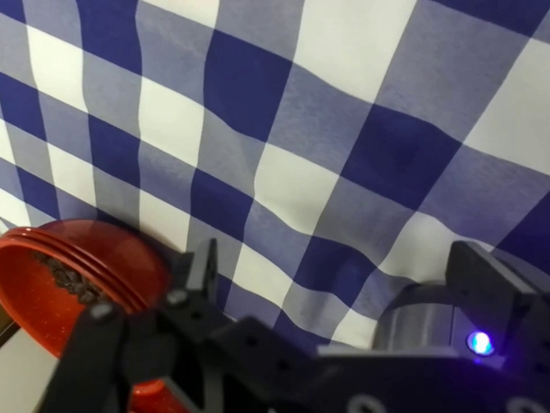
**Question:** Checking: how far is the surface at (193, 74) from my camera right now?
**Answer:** 21.8 centimeters

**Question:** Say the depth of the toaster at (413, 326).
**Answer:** 20.8 centimeters

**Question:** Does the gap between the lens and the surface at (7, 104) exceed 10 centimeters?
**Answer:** yes

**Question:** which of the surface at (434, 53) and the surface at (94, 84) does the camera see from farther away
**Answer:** the surface at (94, 84)

